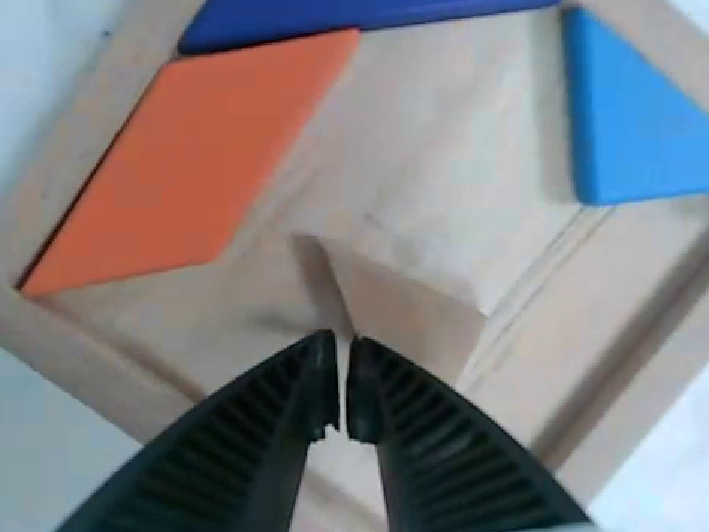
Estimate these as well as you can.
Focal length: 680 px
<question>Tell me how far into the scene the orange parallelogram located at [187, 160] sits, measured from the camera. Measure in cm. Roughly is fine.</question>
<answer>12 cm</answer>
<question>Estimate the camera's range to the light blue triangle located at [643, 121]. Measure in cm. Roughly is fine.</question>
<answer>12 cm</answer>
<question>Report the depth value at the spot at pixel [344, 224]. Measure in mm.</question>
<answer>134 mm</answer>
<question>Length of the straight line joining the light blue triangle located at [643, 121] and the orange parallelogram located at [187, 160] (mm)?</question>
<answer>84 mm</answer>
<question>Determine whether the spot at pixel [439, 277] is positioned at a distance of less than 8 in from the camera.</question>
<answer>yes</answer>
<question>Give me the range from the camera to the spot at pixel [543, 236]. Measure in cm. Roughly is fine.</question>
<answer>14 cm</answer>
